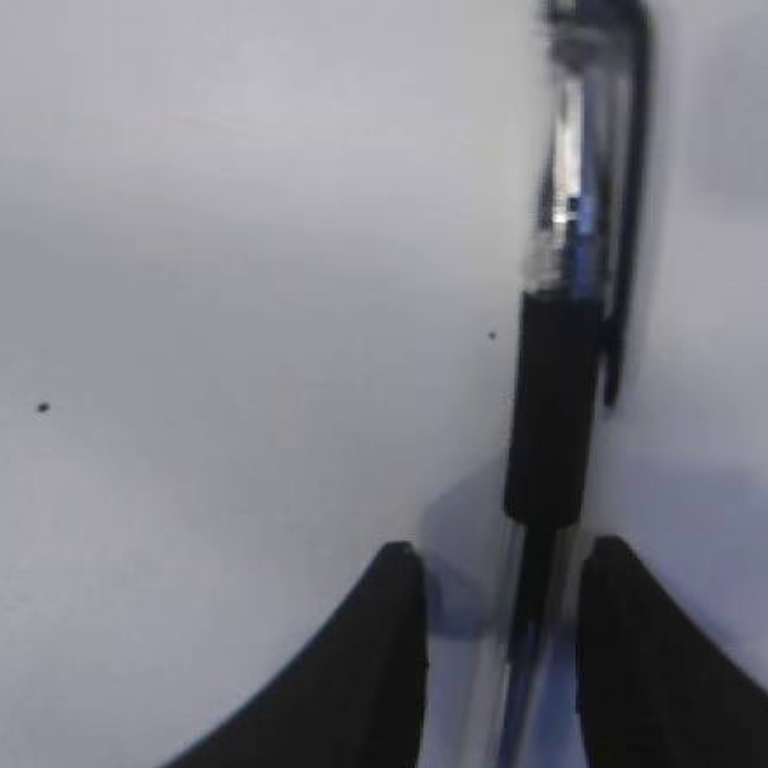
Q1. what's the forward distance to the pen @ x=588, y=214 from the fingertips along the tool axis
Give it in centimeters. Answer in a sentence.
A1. Looking down the gripper's axis, the fingertips are behind the pen @ x=588, y=214 by 0.9 cm.

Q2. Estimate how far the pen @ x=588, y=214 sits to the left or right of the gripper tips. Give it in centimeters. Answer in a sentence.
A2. Measured left/right from the fingertips, the pen @ x=588, y=214 sits 1.2 cm right.

